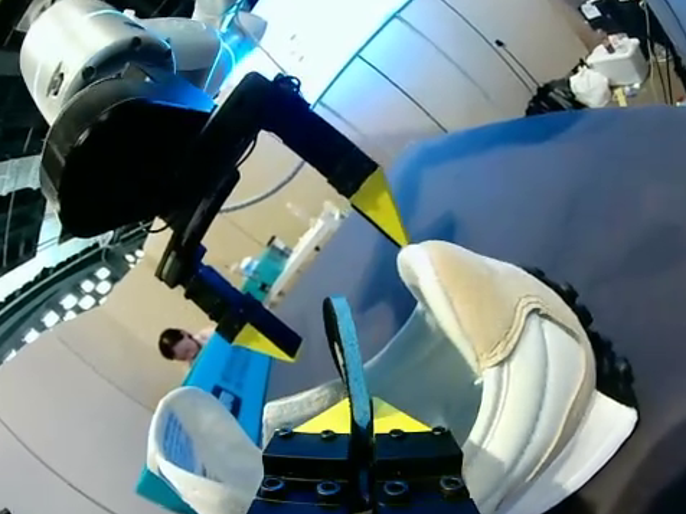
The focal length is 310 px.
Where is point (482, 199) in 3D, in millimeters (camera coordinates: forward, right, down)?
(330, 163, -71)

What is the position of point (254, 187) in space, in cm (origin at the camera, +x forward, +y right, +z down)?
(221.3, -67.4, -53.1)

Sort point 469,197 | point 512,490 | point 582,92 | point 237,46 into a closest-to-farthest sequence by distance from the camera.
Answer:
point 512,490 → point 469,197 → point 237,46 → point 582,92

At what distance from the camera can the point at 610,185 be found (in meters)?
0.166

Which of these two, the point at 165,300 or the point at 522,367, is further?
the point at 165,300

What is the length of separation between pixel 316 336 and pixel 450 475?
1.469 ft

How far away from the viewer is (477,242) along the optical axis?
0.935 feet

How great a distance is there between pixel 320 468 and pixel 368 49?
224.0cm

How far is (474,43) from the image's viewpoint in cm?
164.9

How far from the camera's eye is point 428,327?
130 millimetres

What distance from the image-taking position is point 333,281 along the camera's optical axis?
2.028 ft

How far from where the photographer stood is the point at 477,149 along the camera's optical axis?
433mm

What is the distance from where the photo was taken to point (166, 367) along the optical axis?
75.40 inches

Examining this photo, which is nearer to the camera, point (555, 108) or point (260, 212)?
point (555, 108)

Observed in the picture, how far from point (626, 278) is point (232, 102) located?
0.753 feet

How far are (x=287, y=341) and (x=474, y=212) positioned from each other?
10.29 inches

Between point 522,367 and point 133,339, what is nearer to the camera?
point 522,367

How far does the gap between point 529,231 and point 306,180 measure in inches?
81.56

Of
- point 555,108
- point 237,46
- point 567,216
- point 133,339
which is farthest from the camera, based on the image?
point 133,339

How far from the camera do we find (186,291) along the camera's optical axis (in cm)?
16.4

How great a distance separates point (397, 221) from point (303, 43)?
1639 millimetres

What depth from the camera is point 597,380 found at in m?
0.105

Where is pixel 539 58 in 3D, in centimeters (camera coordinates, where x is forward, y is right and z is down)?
(161.0, 145.8, -159.4)
